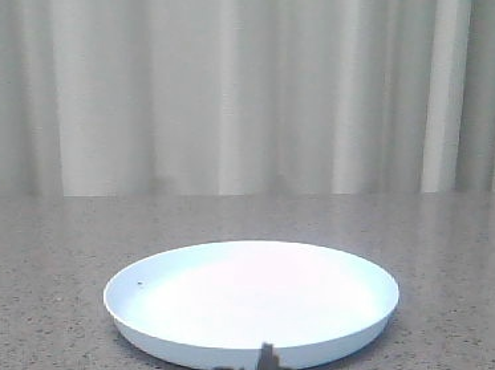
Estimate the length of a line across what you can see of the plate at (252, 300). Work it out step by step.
Real size ≈ 17.4 cm
Edges: (107, 309), (398, 301)
Size in pixels = √((398 - 107)² + (309 - 301)²) = 291 px
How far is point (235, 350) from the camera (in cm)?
32.8
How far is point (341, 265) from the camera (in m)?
0.465
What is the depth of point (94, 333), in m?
0.395
